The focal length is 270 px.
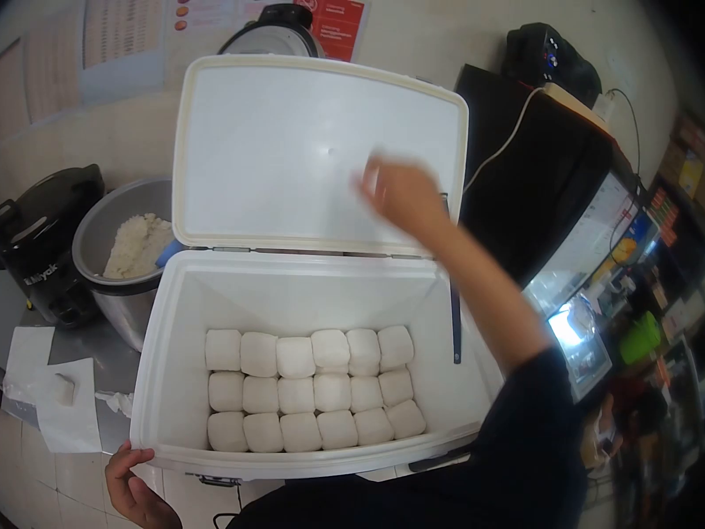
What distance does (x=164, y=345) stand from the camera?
0.271m

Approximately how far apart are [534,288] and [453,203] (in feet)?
2.469

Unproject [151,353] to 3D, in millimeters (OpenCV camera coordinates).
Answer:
(-240, 107, 248)

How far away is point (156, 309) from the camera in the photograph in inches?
11.29

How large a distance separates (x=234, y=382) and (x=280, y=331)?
0.138 meters

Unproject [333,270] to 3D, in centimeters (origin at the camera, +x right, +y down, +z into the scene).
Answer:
(-3.1, 1.0, 45.2)

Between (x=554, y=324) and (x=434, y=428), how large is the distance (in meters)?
2.525

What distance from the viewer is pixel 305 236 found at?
410mm

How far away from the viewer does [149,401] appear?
21.3cm

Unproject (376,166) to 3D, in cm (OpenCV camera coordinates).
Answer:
(2.9, -11.2, 29.7)

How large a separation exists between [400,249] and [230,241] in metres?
0.279

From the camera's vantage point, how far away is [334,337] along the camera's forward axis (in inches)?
20.15

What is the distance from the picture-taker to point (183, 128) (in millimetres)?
315

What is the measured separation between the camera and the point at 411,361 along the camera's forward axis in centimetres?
54.9

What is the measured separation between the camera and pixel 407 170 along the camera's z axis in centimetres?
27.2

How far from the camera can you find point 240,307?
446 millimetres

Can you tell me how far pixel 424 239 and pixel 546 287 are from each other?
3.087ft
